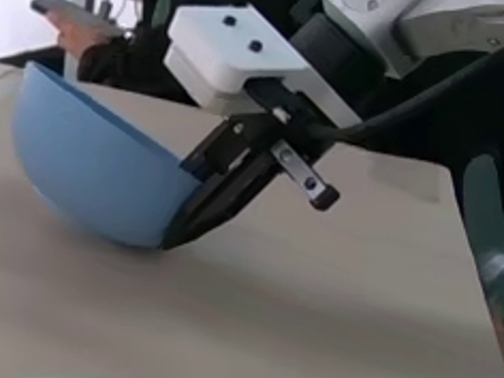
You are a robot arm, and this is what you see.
Query: Tell me how long the blue bowl at x=105, y=176 is, end to end.
Options: 6.1 centimeters | 16.1 centimeters | 10.0 centimeters
Result: 10.0 centimeters
Query: What depth does the camera see the blue bowl at x=105, y=176 at?
Options: 42.3 centimeters | 61.5 centimeters
Result: 42.3 centimeters
